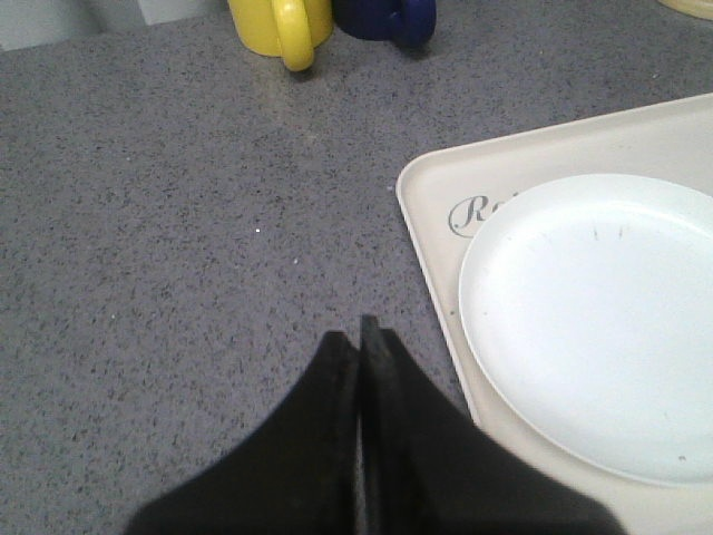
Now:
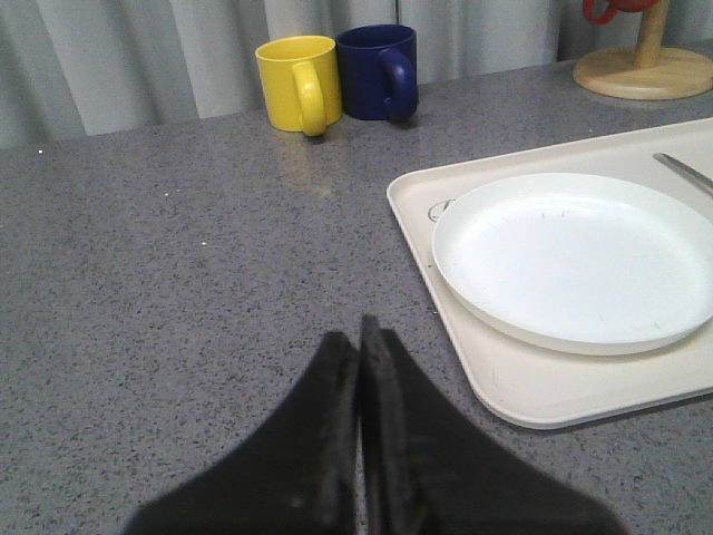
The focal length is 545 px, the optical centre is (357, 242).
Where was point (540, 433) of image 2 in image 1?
out of view
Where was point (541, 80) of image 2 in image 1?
out of view
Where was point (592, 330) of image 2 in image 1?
[656, 440]
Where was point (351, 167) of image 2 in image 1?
[348, 128]
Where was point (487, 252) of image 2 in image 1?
[525, 296]
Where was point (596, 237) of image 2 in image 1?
[663, 278]
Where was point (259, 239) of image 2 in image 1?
[235, 253]
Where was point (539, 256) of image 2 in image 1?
[591, 308]
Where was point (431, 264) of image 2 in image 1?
[454, 310]
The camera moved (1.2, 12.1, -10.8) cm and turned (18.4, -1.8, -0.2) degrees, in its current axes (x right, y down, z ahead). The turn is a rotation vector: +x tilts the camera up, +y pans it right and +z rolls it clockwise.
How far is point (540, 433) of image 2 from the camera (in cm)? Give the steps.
In image 1: out of view, so can't triangulate
Depth ≈ 27.7 cm
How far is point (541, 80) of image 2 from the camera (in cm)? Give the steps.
In image 1: out of view, so can't triangulate
Depth ≈ 66.0 cm
